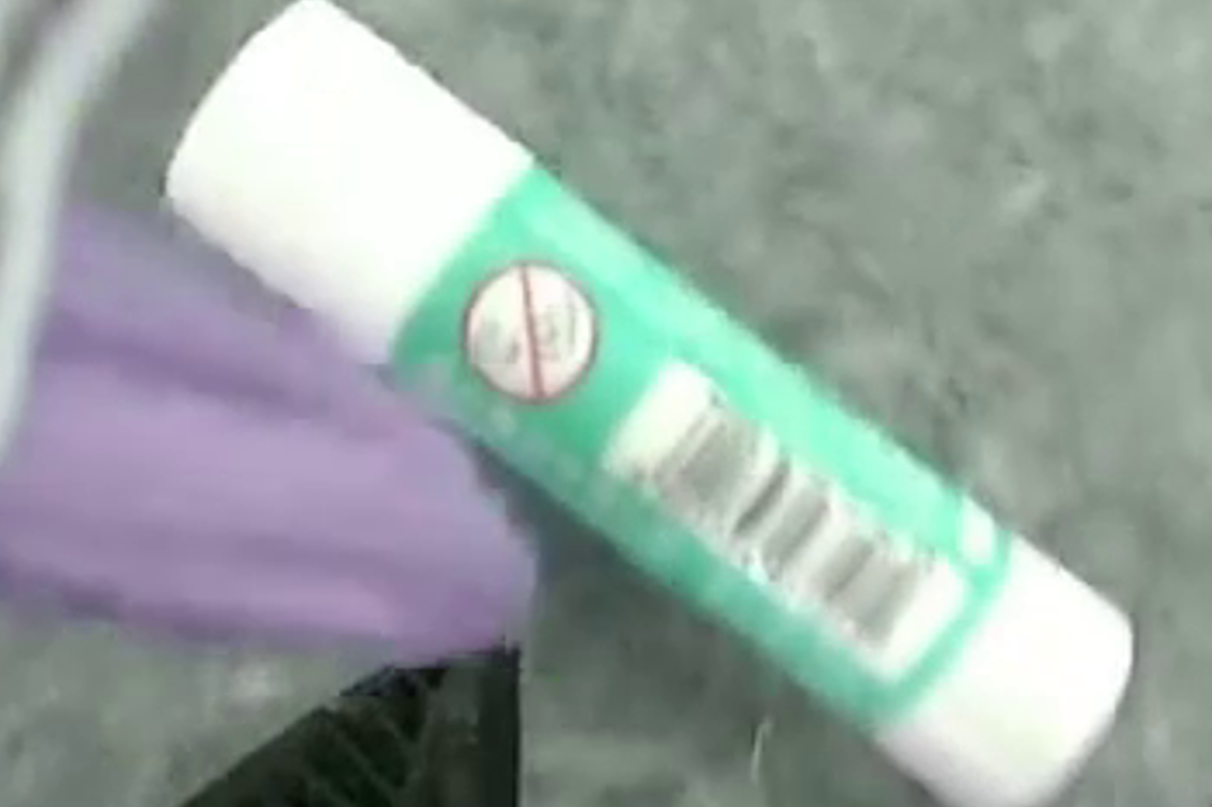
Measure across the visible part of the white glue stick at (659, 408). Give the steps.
Physical size ≈ 1.9 cm
Edges: (578, 516), (729, 317)
Apparent size = √((729 − 578)² + (516 − 317)²) = 250 px
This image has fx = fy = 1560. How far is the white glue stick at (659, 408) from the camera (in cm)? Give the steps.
Distance from the camera = focal length × physical size / apparent size = 1560 × 1.9 / 250 = 11.9 cm
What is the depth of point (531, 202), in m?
0.115
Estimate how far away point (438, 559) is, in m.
0.132
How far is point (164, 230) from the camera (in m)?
0.131
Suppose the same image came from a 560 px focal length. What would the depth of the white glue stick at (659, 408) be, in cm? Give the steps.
Distance from the camera = focal length × physical size / apparent size = 560 × 1.9 / 250 = 4.3 cm
